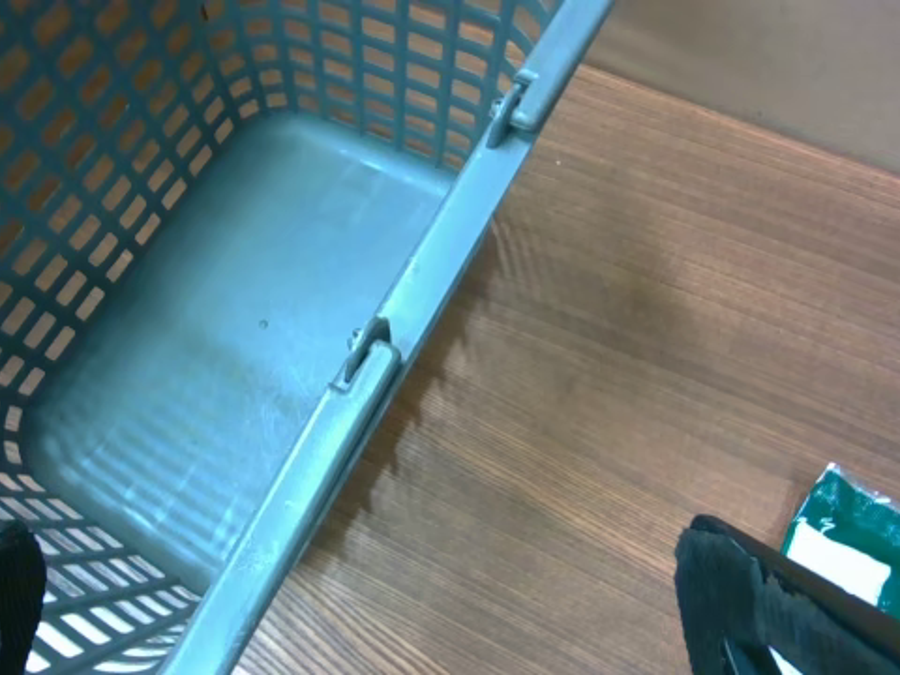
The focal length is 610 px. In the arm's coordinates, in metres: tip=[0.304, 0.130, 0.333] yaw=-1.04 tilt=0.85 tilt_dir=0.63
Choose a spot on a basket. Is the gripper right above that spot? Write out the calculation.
Basket: at (128, 207)
Where the gripper would land: (411, 580)
Error right in the picture ≈ -0.202 m
Error up in the picture ≈ 0.253 m
Picture right, in the arm's axes = (cos(yaw), sin(yaw)) = (cos(-1.04), sin(-1.04)) = (0.506, -0.862)
Picture up, in the arm's axes = (-sin(yaw), cos(yaw)) = (0.862, 0.506)
Move = error right × picture right + error up × picture up = -0.202 × (0.506, -0.862) + 0.253 × (0.862, 0.506) = (0.116, 0.302) m
New position = tip + move = (0.304, 0.130) + (0.116, 0.302) = (0.420, 0.432) m
Length of the move = √(0.116² + 0.302²) = 0.324 m
Lined up (within 0.02 m)? 0.324 ≥ 0.02, so no
